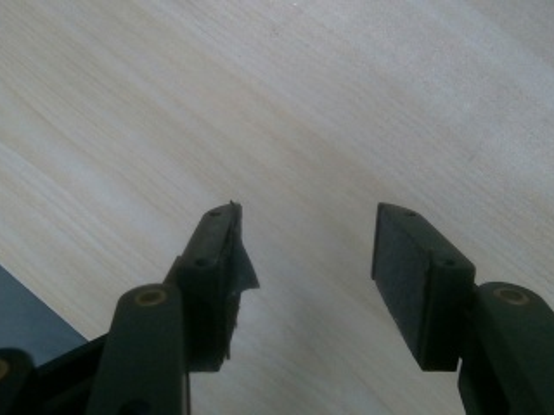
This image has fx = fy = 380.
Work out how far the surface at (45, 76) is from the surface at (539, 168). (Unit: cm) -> around 20.0 centimeters
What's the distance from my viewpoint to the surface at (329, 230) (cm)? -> around 15.1 centimeters
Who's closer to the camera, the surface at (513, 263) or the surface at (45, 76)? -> the surface at (513, 263)
